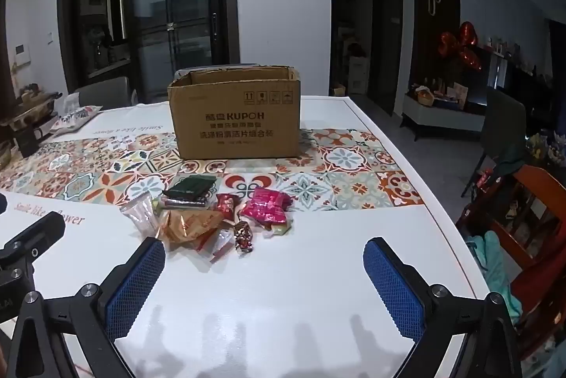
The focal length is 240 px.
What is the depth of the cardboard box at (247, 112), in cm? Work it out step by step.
Actual size ≈ 22.9 cm
Edges: (171, 114), (299, 111)
Size in the image = √((299 − 171)² + (114 − 111)²) = 128 px
Depth = focal length × actual size / size in the image = 240 × 22.9 / 128 = 42.9 cm
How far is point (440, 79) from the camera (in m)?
2.024
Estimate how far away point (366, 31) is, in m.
3.063
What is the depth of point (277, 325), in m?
0.202
